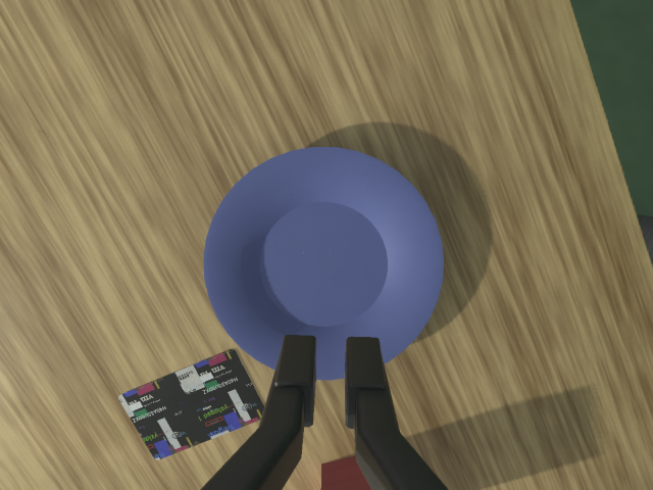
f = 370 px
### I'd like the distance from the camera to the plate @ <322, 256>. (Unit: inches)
The picture puts the plate @ <322, 256> at a depth of 8.9 in.

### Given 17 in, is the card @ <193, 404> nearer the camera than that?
yes

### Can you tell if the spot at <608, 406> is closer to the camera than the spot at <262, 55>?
no

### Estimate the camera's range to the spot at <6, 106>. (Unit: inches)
Seen from the camera, the spot at <6, 106> lies at a depth of 8.4 in.

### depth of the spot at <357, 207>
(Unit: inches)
The camera sees the spot at <357, 207> at a depth of 8.7 in.

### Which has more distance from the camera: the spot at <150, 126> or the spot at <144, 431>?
Between the spot at <144, 431> and the spot at <150, 126>, the greater distance from the camera belongs to the spot at <144, 431>.

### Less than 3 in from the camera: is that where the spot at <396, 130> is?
no

